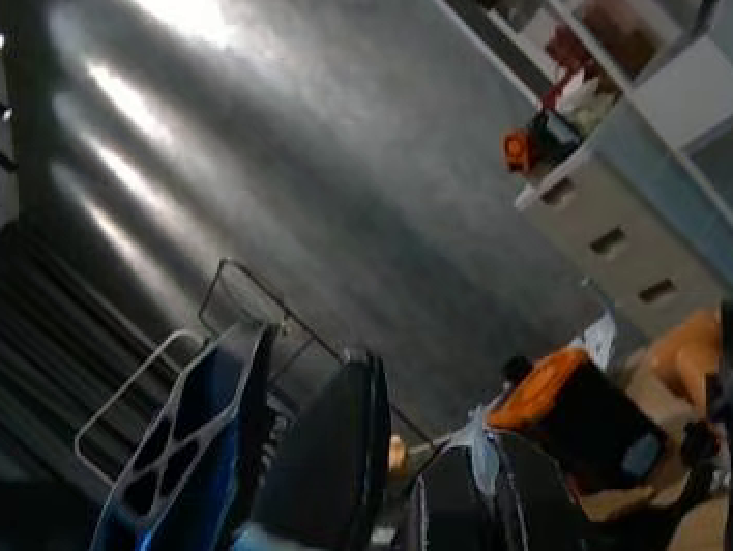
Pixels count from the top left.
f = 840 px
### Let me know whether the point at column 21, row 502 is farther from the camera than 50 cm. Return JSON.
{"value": false}

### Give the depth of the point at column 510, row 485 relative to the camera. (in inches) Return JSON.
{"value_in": 3.3}

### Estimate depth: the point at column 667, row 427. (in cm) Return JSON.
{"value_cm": 60.1}

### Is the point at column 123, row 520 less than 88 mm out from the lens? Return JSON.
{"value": false}

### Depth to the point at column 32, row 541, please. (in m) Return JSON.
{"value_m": 0.210}

